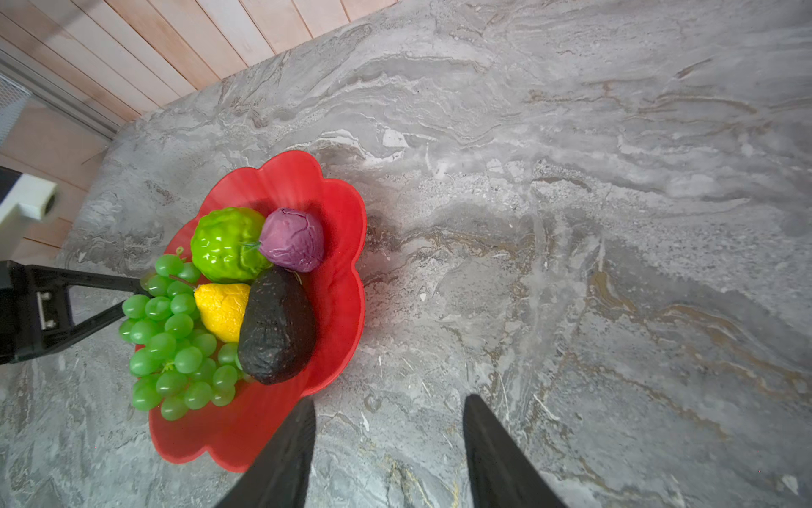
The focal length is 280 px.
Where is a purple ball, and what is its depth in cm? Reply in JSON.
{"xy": [292, 237], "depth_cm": 23.7}
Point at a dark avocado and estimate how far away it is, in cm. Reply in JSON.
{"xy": [277, 332], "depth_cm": 20.9}
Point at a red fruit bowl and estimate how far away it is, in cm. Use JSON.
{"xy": [232, 431], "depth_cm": 21.5}
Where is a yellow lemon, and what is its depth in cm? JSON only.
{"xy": [221, 300], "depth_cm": 24.2}
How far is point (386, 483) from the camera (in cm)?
19.6
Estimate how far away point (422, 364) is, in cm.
21.3
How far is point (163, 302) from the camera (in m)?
0.236
